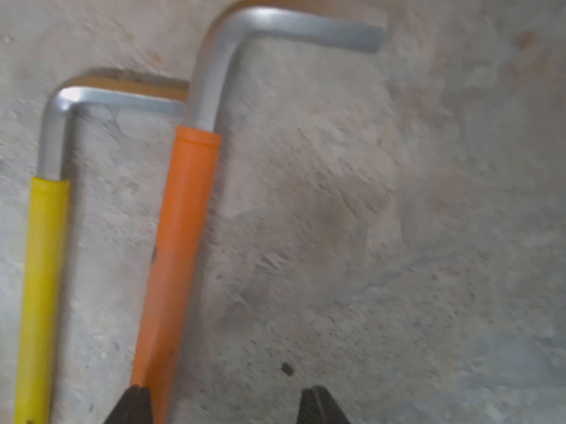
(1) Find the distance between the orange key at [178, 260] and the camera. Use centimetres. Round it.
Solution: Maybe 10cm.
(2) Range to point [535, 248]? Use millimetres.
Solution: Depth: 113mm.
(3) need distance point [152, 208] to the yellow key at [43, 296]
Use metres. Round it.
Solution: Looks like 0.04m.
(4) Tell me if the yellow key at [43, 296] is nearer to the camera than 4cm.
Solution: no
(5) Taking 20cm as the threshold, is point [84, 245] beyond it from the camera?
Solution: no
